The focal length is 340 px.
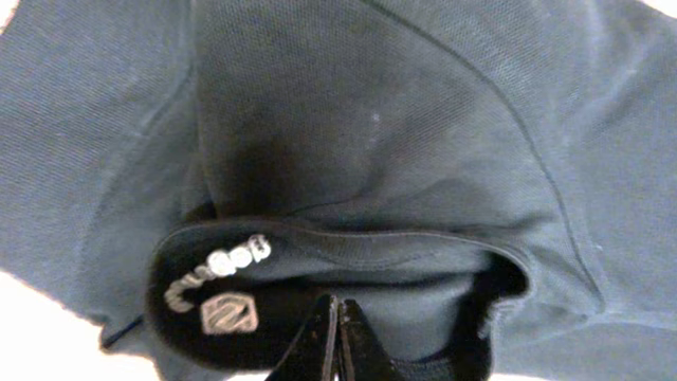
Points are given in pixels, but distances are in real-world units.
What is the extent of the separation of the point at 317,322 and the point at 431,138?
0.068m

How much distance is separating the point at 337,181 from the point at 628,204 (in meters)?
0.120

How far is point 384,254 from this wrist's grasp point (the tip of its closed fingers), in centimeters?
3.0

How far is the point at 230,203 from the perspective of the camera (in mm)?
118

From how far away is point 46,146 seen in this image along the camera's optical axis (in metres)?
0.124

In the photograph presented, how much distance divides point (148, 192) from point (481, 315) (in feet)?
0.443

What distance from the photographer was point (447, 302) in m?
0.133

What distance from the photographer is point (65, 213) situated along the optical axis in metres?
0.123

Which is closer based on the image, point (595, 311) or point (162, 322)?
point (162, 322)

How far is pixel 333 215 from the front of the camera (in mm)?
119

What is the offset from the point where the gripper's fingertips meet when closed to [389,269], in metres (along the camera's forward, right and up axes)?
(0.031, 0.019, 0.005)

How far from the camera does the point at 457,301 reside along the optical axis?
5.28 inches

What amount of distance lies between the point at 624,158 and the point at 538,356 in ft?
0.306

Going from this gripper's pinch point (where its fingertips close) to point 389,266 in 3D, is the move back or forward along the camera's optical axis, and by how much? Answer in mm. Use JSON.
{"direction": "forward", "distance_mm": 28}

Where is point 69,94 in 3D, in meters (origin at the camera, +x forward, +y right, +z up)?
(0.125, -0.100, 0.036)

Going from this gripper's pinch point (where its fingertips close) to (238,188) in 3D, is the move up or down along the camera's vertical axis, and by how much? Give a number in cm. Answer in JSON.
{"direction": "up", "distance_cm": 3.5}

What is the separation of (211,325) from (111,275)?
0.045 meters

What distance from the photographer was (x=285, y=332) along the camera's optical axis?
0.121 metres

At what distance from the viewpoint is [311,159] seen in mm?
116

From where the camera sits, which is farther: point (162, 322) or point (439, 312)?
point (439, 312)

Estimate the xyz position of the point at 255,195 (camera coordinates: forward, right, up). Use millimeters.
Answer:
(118, -29, -1)

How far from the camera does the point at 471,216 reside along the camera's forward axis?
0.128 metres

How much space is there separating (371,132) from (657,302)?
14.5 cm

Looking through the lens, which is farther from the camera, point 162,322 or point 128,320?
point 128,320

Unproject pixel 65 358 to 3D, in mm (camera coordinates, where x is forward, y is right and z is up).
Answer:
(146, -118, -72)
